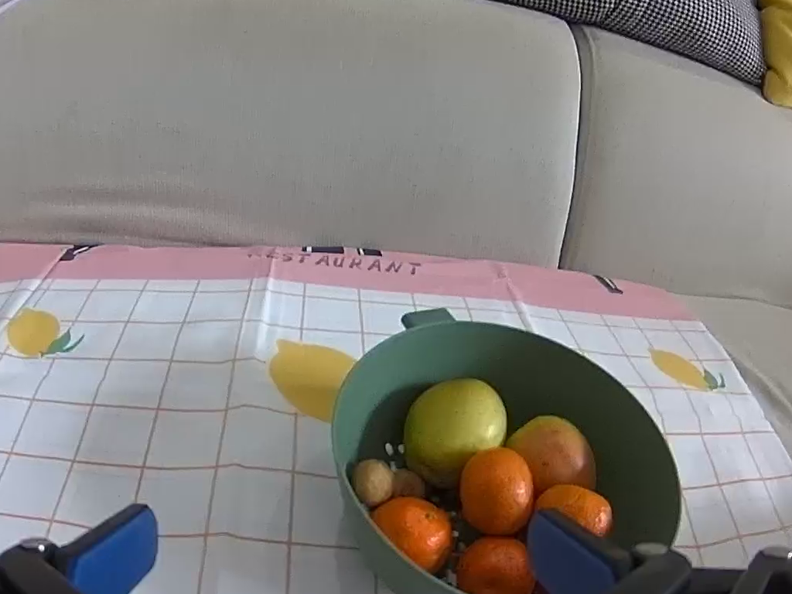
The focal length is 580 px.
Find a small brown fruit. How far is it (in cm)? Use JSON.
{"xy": [371, 476], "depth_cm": 31.6}
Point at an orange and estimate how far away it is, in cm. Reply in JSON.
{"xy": [496, 480], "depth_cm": 29.9}
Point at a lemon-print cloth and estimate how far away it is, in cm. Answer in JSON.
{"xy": [87, 382], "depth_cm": 40.9}
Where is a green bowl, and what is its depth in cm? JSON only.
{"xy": [538, 375], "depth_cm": 37.0}
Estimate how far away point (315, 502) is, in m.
0.35
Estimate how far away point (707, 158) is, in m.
0.60
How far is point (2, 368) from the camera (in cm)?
41.1
